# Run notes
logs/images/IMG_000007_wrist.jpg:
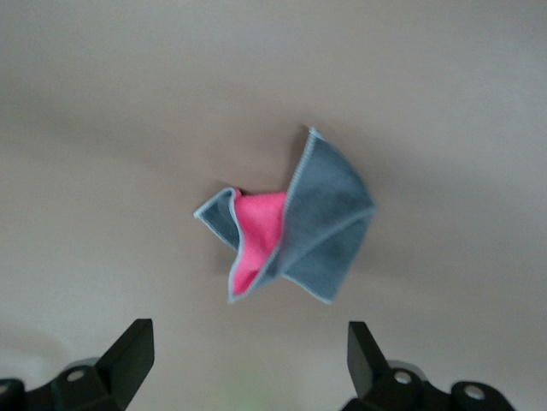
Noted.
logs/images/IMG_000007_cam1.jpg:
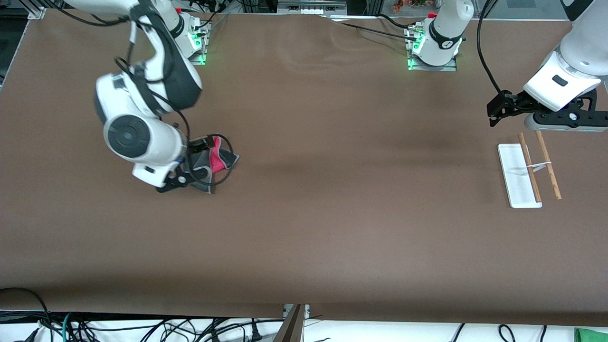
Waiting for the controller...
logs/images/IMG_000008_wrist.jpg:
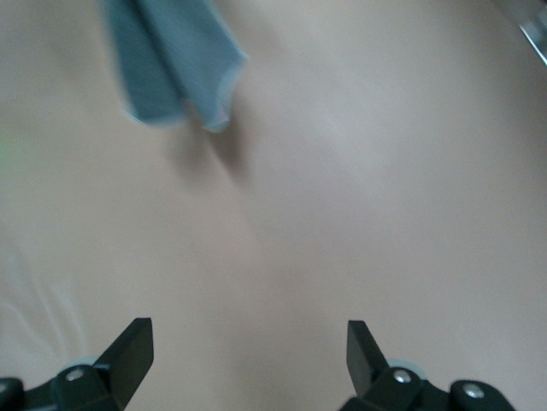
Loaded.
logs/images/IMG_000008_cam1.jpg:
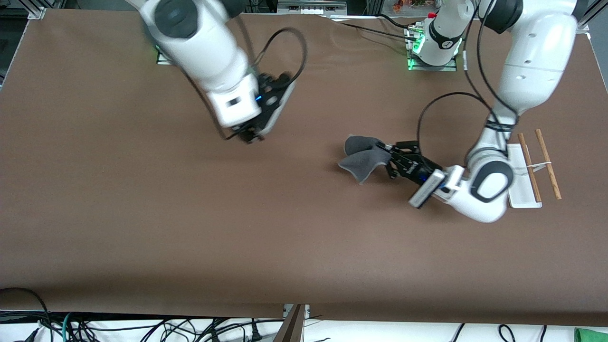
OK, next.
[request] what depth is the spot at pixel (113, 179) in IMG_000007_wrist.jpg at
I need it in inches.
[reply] Looks like 14.6 in.
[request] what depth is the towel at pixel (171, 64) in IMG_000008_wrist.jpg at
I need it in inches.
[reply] 16.7 in or so.
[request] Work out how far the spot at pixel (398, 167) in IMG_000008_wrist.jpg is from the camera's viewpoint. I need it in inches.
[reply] 19.6 in or so.
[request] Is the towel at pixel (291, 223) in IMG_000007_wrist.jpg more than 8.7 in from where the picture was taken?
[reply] yes
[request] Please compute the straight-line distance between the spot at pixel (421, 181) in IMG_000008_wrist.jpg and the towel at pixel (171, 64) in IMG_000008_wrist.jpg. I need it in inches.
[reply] That's roughly 15.3 in.
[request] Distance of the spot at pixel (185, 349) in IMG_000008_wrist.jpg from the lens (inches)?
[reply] 21.4 in, roughly.
